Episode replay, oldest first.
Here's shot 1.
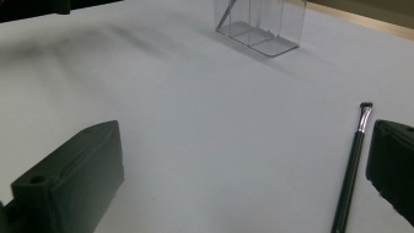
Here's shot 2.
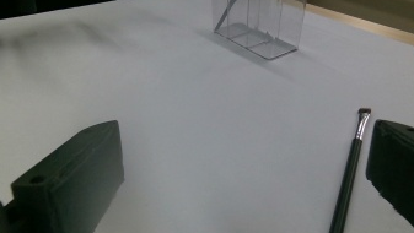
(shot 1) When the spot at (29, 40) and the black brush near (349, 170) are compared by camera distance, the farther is the spot at (29, 40).
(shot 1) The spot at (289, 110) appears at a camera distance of 249 millimeters.
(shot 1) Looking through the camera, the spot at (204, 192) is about 186 millimeters away.
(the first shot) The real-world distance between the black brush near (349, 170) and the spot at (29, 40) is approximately 484 millimeters.
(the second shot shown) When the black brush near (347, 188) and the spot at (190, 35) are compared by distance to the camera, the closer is the black brush near (347, 188).
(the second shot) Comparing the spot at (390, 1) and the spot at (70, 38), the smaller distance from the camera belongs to the spot at (70, 38).
